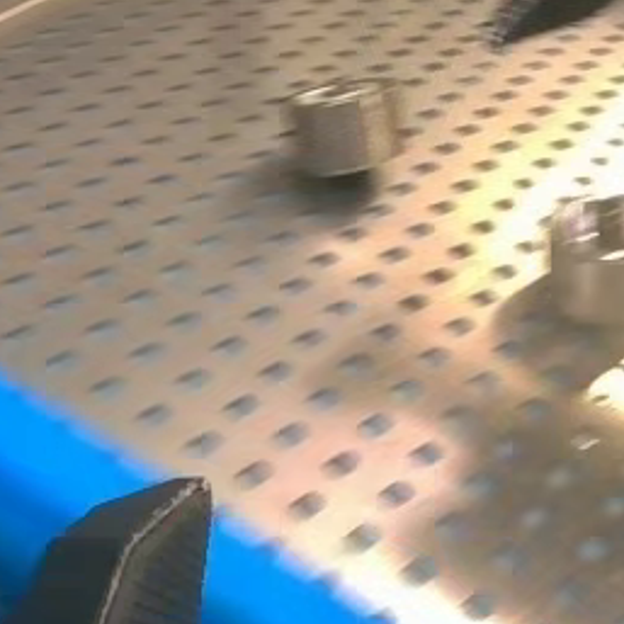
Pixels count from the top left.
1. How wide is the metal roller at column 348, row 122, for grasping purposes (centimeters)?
3.3 cm
